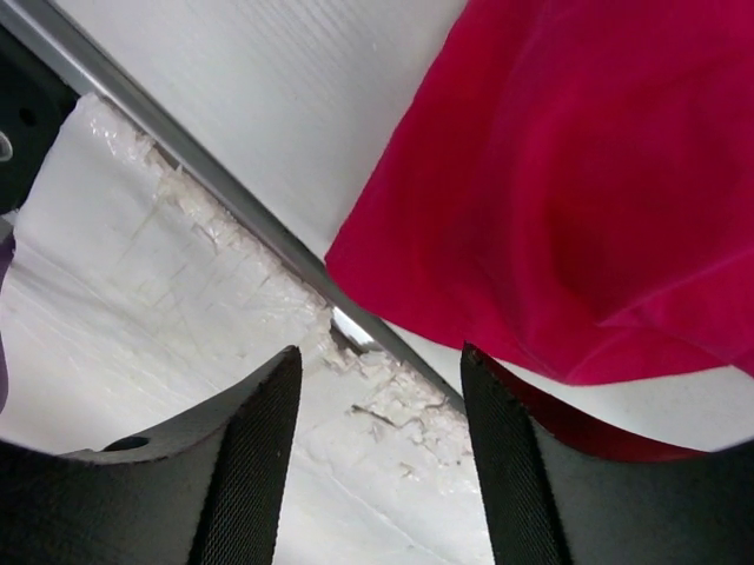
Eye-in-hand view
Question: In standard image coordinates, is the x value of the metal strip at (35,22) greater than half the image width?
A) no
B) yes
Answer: A

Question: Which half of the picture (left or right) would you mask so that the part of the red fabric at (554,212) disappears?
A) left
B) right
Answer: B

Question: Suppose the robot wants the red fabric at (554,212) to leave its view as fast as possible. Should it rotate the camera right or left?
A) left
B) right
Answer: A

